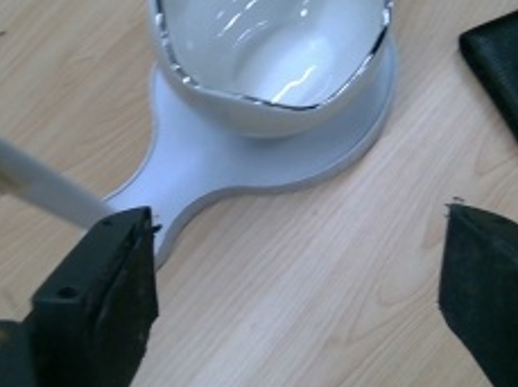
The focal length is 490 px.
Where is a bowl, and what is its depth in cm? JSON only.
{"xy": [270, 10], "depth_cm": 32.6}
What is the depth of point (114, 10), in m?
0.392
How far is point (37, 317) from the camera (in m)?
0.070
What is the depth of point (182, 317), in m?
0.308
